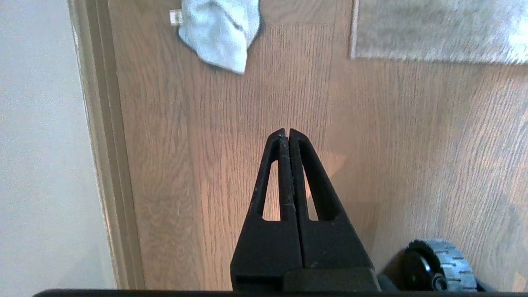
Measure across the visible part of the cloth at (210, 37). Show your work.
Actual size ≈ 12.6 cm
Edge pixels: (180, 37), (255, 37)
Size in the image = 255 - 180 = 75 px
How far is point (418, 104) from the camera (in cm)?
48.5
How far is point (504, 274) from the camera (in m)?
0.595
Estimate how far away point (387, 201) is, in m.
0.544
